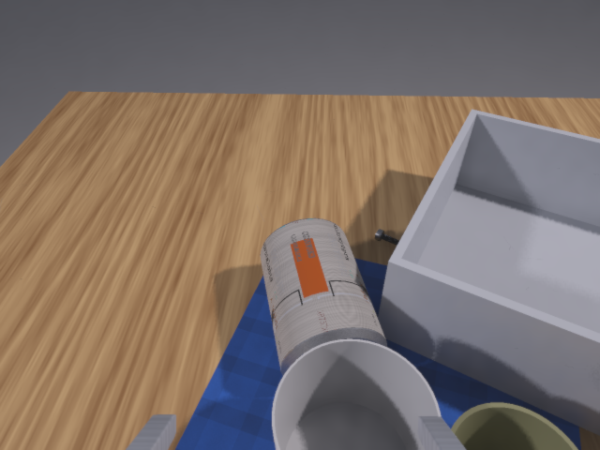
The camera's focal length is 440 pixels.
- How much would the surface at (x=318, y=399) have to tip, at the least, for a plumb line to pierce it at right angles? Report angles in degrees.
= 89
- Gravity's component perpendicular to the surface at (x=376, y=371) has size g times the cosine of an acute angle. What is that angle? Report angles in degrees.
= 90
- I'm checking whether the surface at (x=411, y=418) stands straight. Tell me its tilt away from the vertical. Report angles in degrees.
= 1
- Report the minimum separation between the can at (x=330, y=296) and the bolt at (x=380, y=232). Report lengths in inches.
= 2.1
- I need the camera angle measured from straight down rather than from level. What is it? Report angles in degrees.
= 45
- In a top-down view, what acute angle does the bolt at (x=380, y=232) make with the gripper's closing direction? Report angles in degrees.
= 34
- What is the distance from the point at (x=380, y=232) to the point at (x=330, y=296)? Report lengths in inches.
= 5.8
